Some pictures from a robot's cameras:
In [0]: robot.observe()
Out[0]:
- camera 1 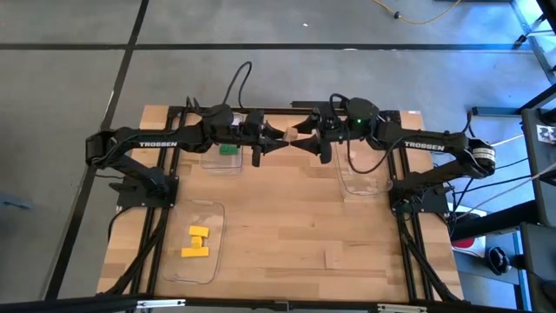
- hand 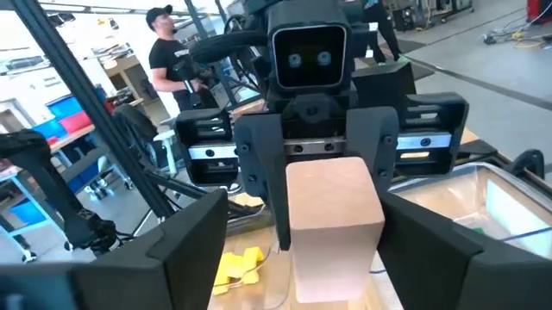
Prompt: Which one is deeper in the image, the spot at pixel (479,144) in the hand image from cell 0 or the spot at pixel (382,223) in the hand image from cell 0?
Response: The spot at pixel (479,144) in the hand image from cell 0

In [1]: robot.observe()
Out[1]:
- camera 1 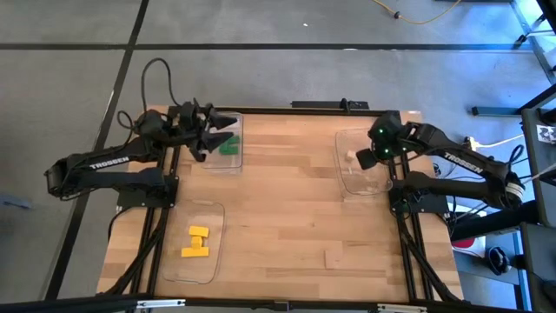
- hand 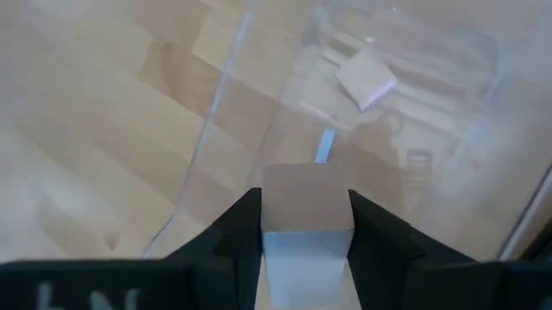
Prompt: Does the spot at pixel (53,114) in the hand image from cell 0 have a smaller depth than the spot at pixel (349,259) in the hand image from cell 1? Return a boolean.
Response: False

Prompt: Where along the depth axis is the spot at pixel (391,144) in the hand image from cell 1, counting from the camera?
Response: 19.8cm

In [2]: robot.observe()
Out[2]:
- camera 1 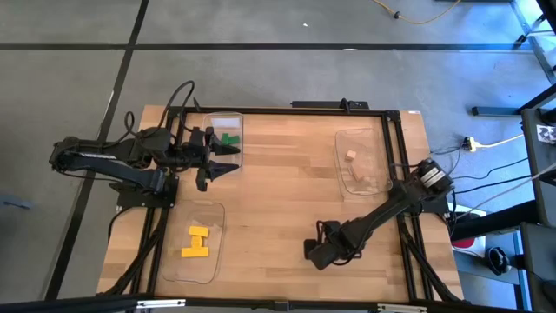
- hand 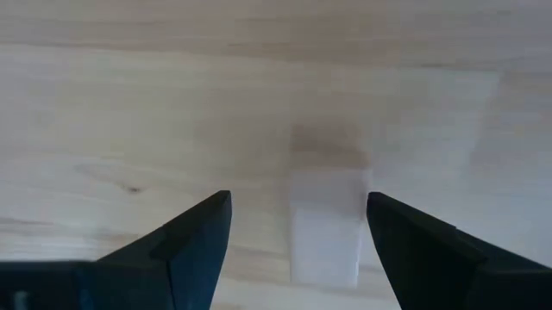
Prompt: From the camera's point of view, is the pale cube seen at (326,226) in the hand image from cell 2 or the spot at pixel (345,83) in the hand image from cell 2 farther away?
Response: The pale cube seen at (326,226) in the hand image from cell 2

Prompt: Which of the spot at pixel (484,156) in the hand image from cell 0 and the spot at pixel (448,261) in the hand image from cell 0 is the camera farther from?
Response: The spot at pixel (484,156) in the hand image from cell 0

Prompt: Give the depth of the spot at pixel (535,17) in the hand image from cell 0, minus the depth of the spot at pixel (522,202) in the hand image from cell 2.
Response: 311.2cm

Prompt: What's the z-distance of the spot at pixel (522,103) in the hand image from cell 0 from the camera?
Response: 202.5cm

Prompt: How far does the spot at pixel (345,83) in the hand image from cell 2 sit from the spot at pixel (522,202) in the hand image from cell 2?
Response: 8.1cm

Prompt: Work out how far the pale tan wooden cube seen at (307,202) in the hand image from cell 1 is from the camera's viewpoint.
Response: 8.7cm

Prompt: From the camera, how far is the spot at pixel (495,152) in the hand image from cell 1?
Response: 17.7cm

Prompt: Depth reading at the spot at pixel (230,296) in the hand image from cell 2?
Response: 16.4cm

